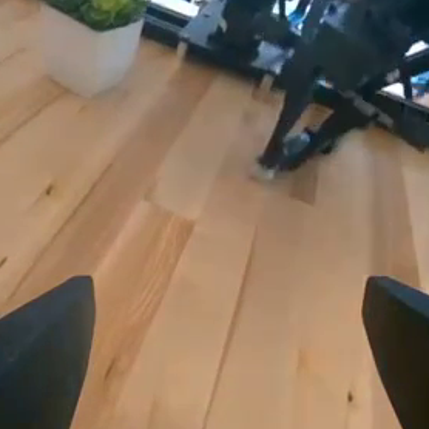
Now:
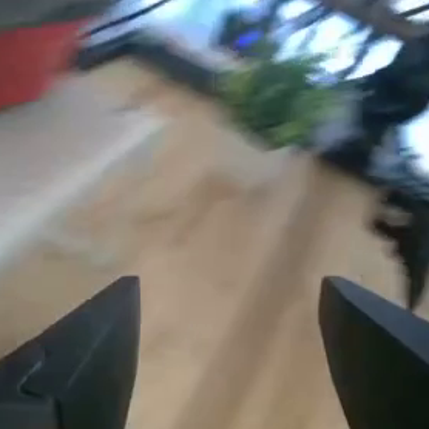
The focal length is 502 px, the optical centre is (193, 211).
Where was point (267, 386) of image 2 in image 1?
hidden
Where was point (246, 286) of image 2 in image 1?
[75, 190]
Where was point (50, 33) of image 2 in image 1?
out of view
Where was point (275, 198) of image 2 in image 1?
[129, 98]
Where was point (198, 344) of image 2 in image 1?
out of view
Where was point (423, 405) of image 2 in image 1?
on the gripper
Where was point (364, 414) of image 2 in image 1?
on the gripper
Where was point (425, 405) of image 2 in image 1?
on the gripper
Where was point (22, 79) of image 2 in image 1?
out of view
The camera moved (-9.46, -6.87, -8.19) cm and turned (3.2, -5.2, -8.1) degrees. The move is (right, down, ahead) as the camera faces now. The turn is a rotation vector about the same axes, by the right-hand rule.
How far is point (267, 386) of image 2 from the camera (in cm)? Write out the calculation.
In image 1: hidden, so can't triangulate
Estimated depth ≈ 36.5 cm
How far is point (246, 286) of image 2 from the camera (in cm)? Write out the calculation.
In image 1: (75, 190)
Lens distortion: small
Corrected for the turn = (75, 190) rotated by (-3.2, 5.2, 8.1) degrees = (124, 205)
Parallax in x = 124 - 246 = -122 px
Pixels from centre = 124 - 193 = -69 px
Depth = (focal length × move right - pixels from centre × move ahead) / parallax = (502 × (-9.46) - (-69) × (-8.19)) / (-122) = (-4748.92 - 565.11) / (-122) = -5314.03 / (-122) = 43.6 cm
